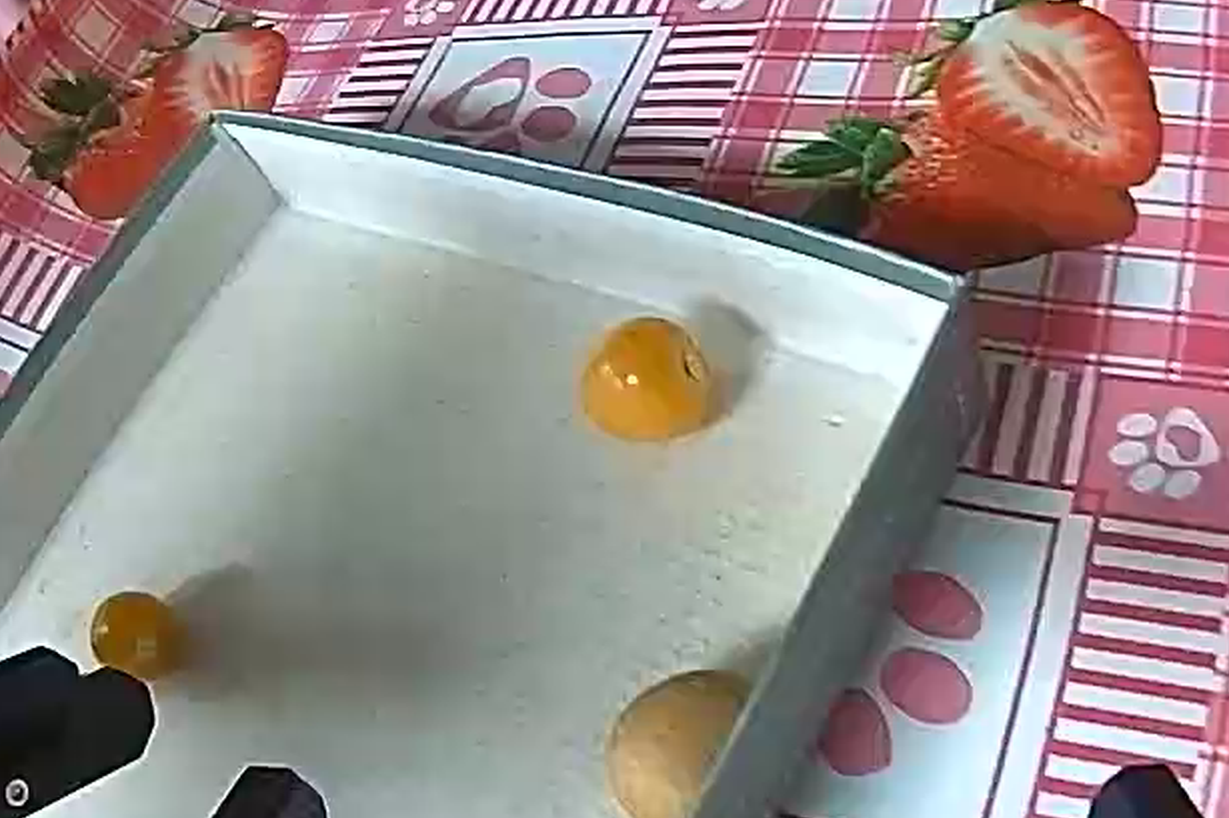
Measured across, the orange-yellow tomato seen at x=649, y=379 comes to 2.5 cm.
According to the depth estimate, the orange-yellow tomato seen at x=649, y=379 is 23.0 cm from the camera.
